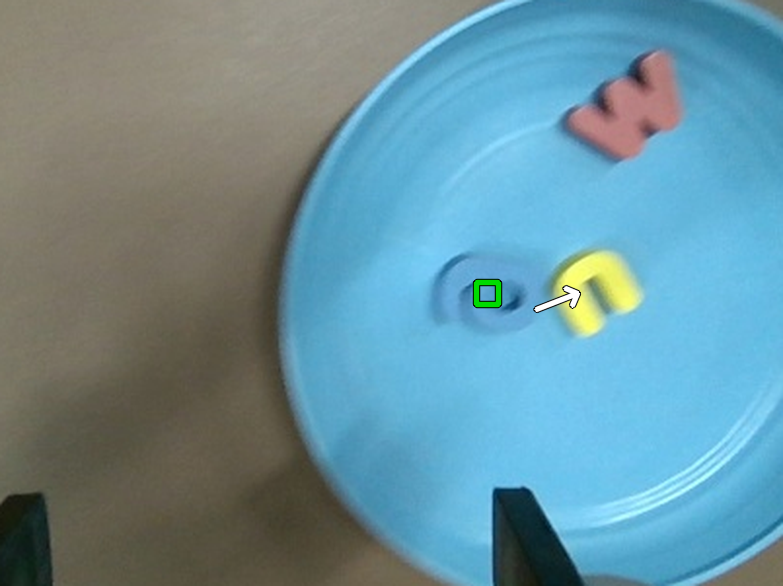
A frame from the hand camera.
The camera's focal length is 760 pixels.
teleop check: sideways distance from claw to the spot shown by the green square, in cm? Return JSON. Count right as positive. {"right_cm": 6.6}
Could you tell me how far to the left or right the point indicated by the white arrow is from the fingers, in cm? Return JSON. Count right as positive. {"right_cm": 9.5}
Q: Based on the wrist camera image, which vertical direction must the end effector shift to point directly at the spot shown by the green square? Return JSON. {"result": "up"}
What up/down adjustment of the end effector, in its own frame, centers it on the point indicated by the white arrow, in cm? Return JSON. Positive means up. {"up_cm": 2.9}
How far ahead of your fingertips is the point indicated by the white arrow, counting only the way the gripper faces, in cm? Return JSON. {"result_cm": 8.3}
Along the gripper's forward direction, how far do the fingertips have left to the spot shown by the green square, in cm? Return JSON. {"result_cm": 8.5}
